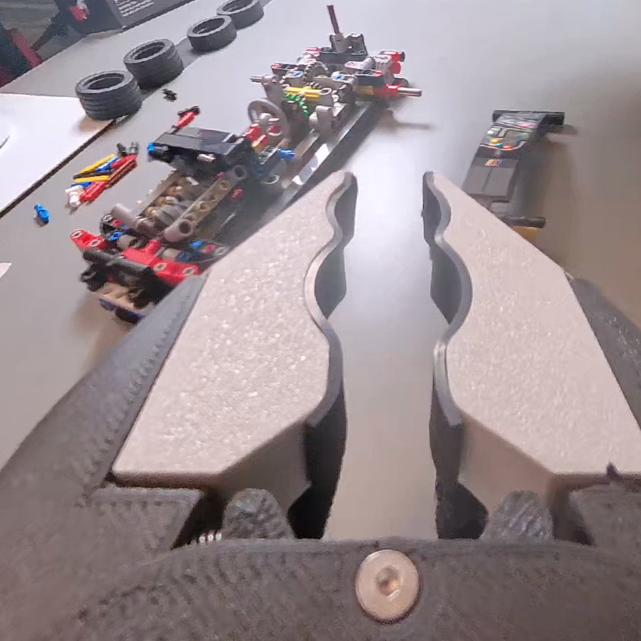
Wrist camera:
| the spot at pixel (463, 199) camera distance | 11.2 centimeters |
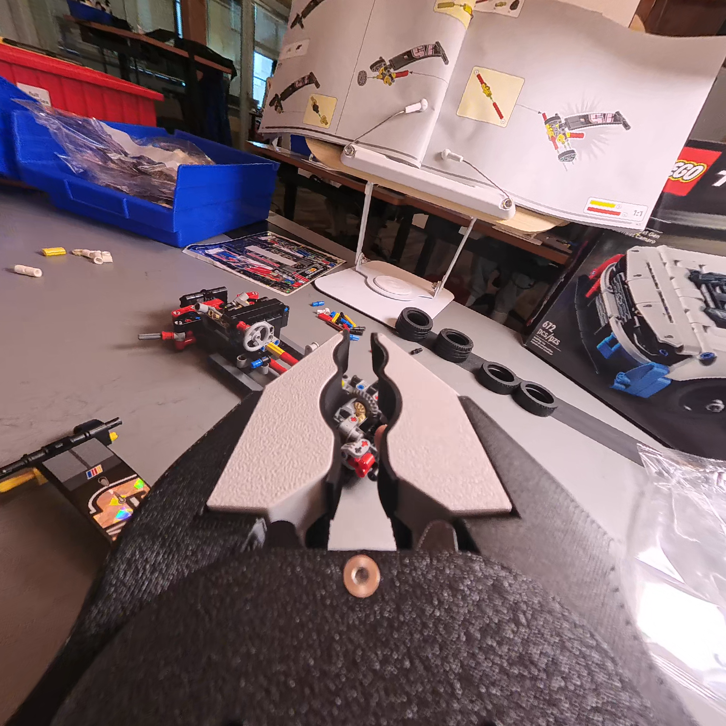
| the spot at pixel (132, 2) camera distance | 454.0 centimeters |
